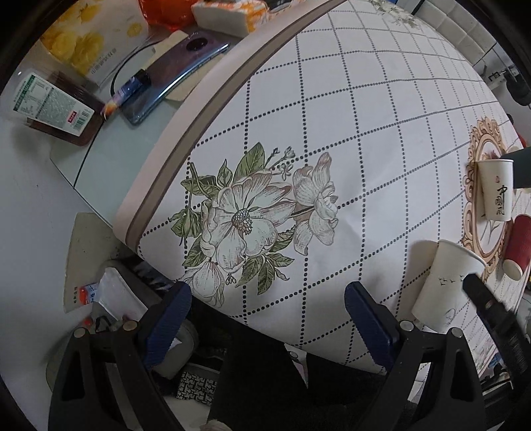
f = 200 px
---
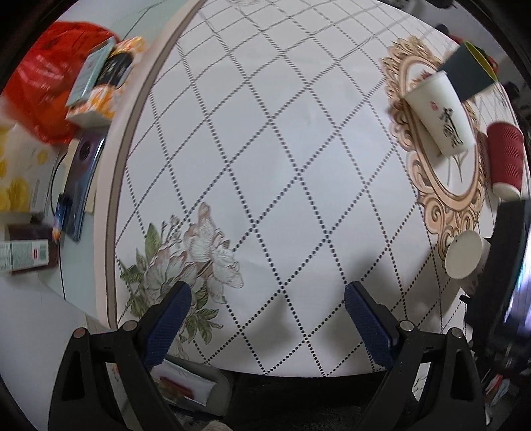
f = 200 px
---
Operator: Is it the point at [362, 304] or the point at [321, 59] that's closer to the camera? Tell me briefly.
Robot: Pretty sure it's the point at [362, 304].
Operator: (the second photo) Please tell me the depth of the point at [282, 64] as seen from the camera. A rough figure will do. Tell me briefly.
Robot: 18 cm or so.
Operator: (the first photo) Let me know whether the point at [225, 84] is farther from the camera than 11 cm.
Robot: Yep
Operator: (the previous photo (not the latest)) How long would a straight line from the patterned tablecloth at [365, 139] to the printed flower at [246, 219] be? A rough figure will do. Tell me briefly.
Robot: That's roughly 15 cm.
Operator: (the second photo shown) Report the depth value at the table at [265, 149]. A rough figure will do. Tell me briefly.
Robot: It's 18 cm away.
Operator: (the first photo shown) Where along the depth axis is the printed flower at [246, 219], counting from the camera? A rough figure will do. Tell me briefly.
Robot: Maybe 18 cm.
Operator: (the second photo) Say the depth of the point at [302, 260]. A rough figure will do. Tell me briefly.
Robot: That's 18 cm.
